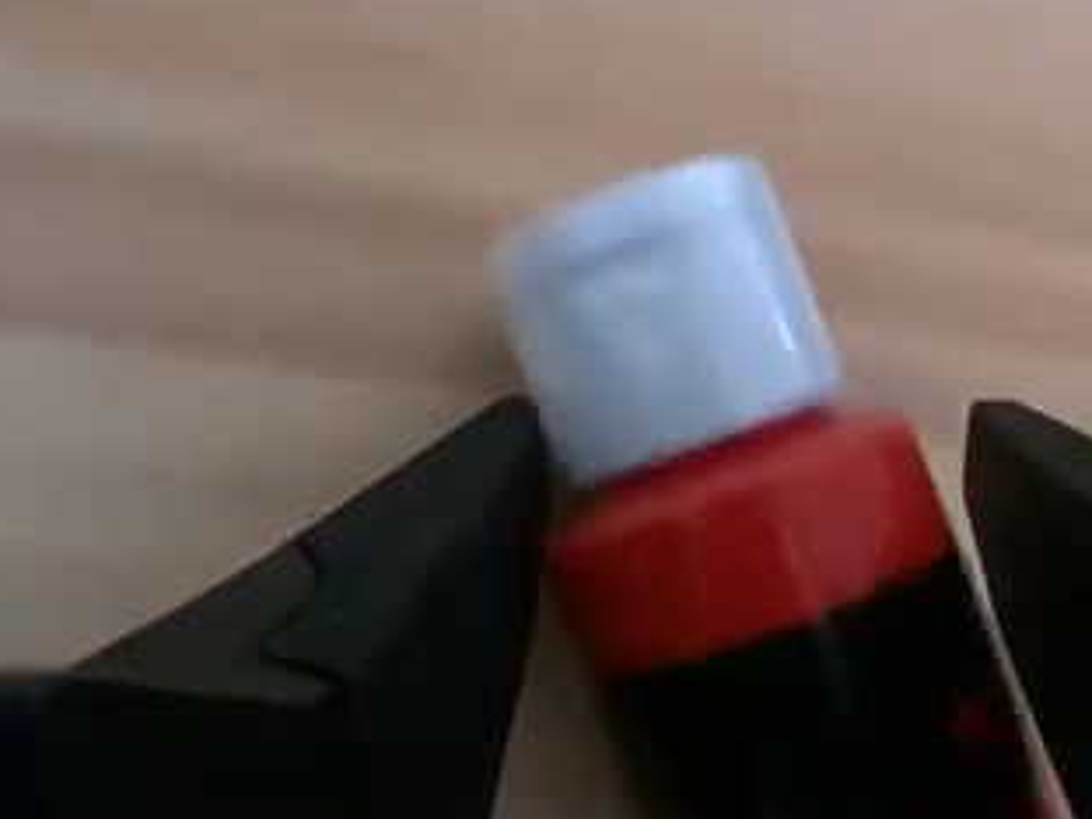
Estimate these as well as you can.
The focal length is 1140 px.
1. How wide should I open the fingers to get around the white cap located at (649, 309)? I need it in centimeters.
roughly 2.7 centimeters
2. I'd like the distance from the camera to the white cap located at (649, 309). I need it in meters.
roughly 0.096 meters
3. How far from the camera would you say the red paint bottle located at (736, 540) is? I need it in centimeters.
roughly 9.0 centimeters
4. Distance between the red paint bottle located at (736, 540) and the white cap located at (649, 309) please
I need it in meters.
roughly 0.020 meters
